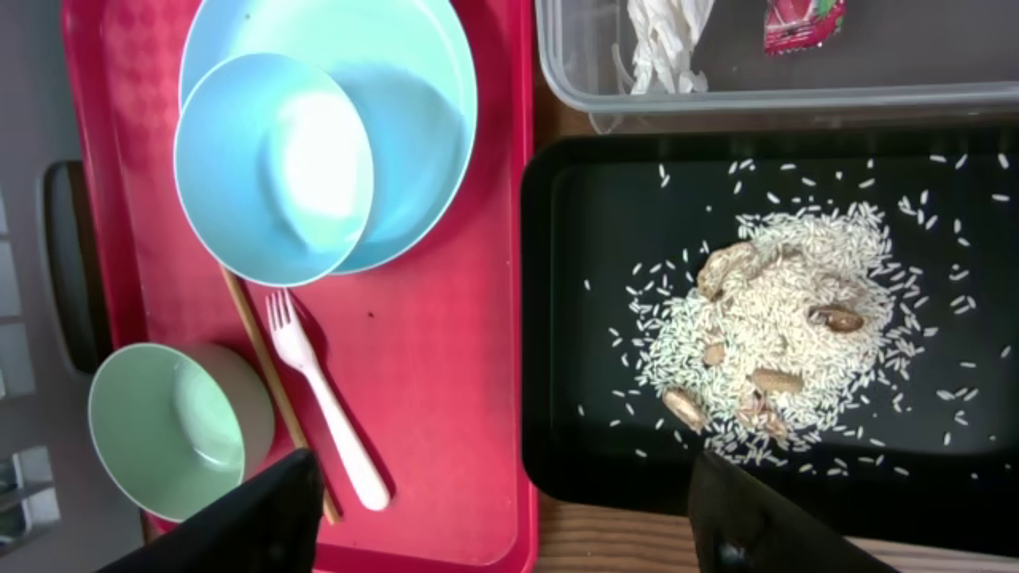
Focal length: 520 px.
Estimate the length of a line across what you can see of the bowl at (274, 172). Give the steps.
Physical size: about 12.1 cm
Edges: (273, 54), (273, 285)
Size in the image = 285 - 54 = 231 px
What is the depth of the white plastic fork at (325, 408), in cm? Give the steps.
Physical size: about 15.8 cm
Edges: (269, 295), (377, 510)
Size in the image = sqrt((377 - 269)^2 + (510 - 295)^2) = 241 px
Distance from the camera = focal length * physical size / size in the image = 520 * 15.8 / 241 = 34.1 cm
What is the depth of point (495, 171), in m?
0.287
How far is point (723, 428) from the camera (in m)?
0.283
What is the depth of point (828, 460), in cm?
27.3
